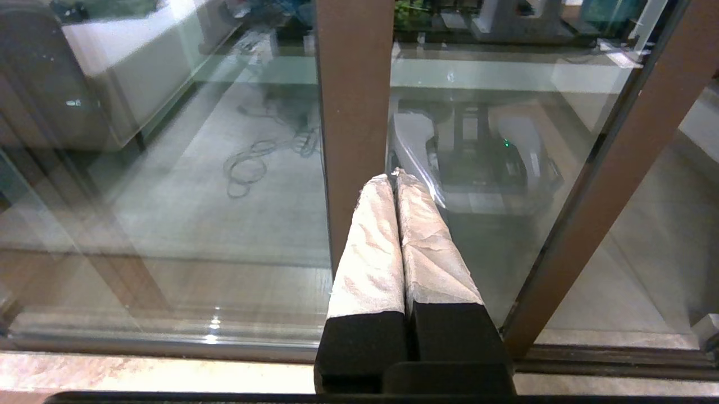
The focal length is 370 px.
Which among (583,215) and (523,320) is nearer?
(583,215)

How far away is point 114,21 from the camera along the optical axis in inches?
16.33

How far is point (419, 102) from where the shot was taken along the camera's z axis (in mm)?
499

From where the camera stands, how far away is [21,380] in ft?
3.278

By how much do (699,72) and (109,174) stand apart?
86.3cm

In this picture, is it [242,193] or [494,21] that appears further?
[242,193]

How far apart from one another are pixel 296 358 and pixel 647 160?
0.925 m

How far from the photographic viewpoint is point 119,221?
681 mm

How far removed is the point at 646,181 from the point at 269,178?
615 millimetres

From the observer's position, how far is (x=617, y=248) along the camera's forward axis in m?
0.733

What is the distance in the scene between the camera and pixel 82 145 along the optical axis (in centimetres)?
55.1

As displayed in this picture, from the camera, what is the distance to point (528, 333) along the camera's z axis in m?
0.969

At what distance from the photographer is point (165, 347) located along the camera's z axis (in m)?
1.027

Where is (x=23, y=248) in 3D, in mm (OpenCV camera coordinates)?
(-692, 85, 743)

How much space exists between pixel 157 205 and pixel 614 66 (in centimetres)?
73.3

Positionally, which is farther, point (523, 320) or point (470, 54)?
point (523, 320)

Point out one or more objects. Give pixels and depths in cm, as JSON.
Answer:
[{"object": "floor track", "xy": [590, 356], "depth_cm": 101.7}]

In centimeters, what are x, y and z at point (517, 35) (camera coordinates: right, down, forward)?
(18.9, -20.6, 43.3)
